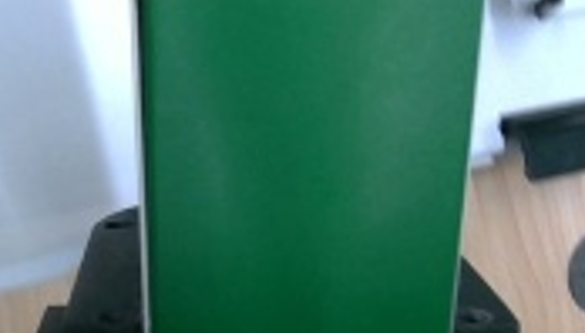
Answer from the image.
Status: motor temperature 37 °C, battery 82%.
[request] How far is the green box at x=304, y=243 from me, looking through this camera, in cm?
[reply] 6.9 cm
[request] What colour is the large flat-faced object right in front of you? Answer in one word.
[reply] Green
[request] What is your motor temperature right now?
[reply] My motor temperature is 37 °C.
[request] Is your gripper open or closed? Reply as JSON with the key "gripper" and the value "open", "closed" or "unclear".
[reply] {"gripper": "unclear"}
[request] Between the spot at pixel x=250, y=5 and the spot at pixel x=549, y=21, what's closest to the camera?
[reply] the spot at pixel x=250, y=5
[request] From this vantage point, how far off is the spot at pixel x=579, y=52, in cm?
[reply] 39.0 cm
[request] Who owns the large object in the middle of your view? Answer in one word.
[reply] Unknown
